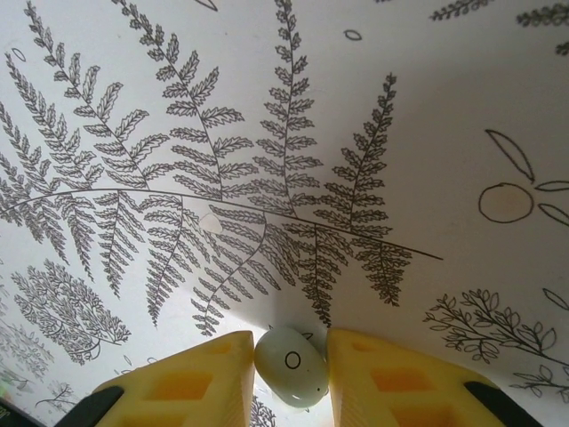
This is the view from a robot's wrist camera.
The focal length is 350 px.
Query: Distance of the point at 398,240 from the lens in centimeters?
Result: 7.4
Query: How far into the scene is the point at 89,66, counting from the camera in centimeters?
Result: 9.0
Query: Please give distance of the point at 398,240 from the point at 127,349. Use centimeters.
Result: 12.1
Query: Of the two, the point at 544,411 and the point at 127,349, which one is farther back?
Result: point at 127,349
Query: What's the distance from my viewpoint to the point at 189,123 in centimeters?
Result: 8.4
